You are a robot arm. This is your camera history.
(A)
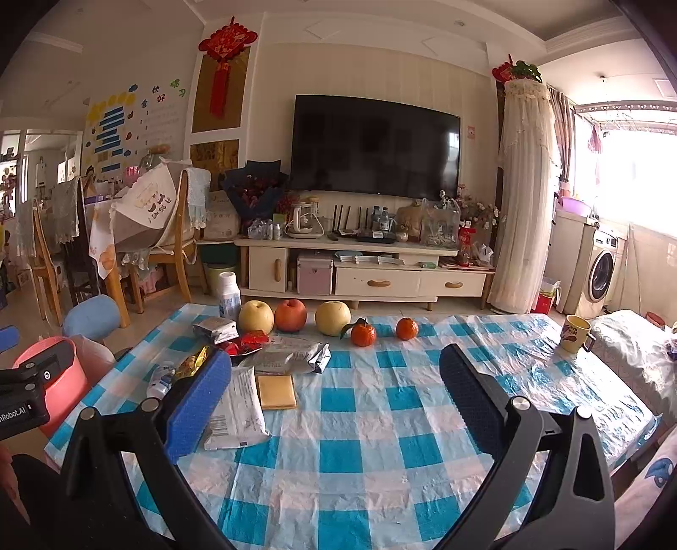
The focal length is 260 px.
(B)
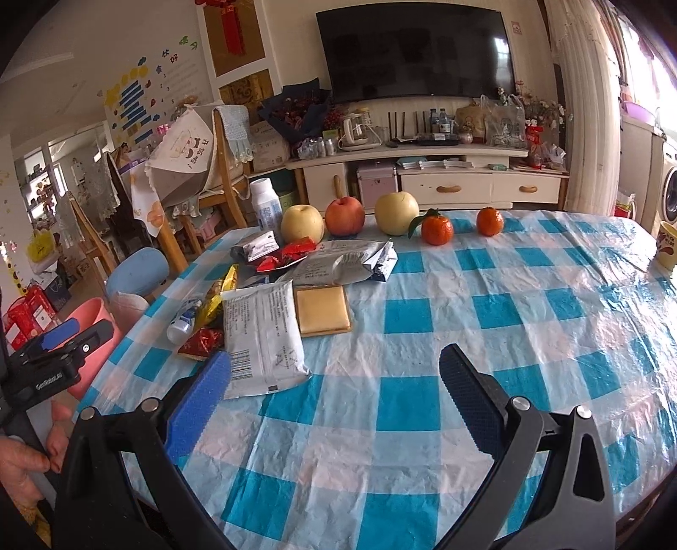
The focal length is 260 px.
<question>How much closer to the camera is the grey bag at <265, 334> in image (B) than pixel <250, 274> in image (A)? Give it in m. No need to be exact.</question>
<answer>1.4 meters</answer>
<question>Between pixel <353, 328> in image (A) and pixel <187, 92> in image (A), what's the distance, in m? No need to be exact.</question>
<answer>approximately 2.2 meters</answer>
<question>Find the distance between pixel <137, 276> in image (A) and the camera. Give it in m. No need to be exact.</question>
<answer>approximately 1.4 meters</answer>
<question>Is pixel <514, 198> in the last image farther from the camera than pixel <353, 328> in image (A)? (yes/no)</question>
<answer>yes</answer>
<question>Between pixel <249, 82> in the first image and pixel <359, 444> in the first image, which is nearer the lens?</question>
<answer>pixel <359, 444> in the first image</answer>
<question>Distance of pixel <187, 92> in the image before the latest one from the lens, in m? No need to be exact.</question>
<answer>approximately 1.4 meters</answer>
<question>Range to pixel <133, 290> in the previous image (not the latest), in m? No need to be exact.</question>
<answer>approximately 1.4 meters</answer>
